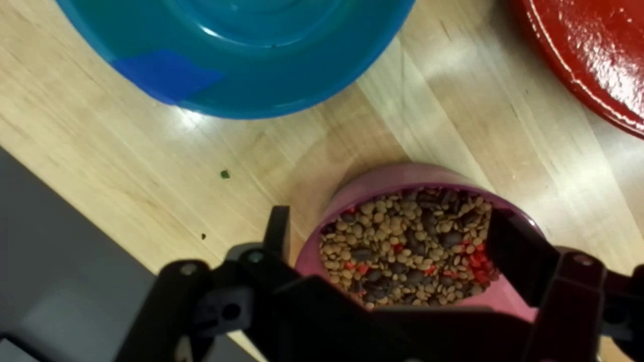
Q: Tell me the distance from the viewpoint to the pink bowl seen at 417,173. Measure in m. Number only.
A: 0.172
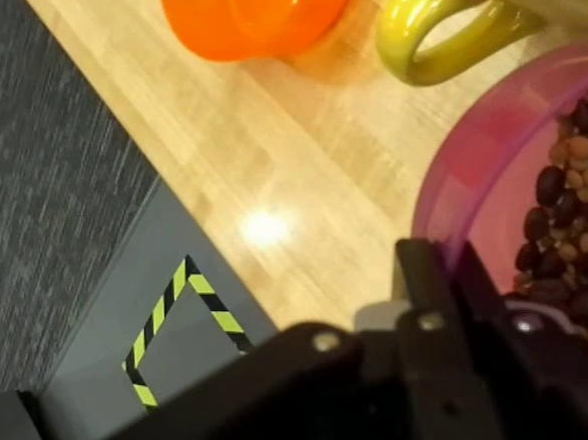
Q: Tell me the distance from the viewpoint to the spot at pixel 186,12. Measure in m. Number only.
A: 0.415
